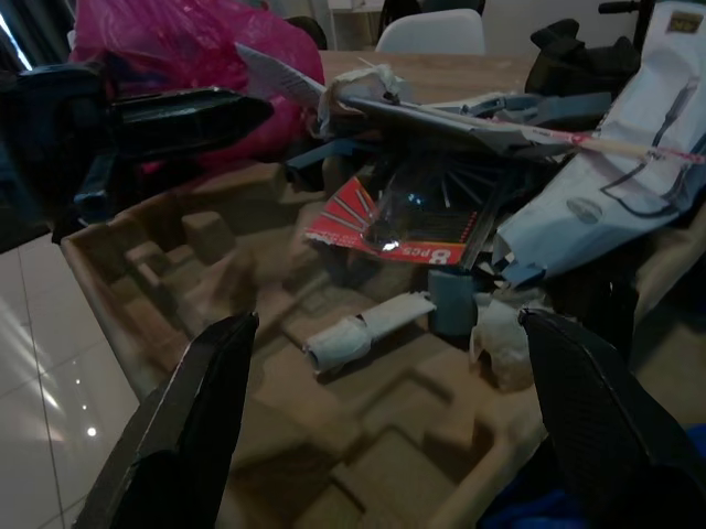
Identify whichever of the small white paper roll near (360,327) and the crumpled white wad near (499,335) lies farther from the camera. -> small white paper roll
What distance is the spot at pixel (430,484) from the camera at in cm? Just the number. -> 16.1
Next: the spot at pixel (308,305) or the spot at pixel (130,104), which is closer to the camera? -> spot at pixel (130,104)
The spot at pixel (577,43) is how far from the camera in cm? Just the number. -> 31.7
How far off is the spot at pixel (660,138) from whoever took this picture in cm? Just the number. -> 22.0
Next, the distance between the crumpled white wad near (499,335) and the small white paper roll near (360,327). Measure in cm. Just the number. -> 6.4
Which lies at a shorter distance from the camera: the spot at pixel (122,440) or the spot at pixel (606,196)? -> spot at pixel (122,440)
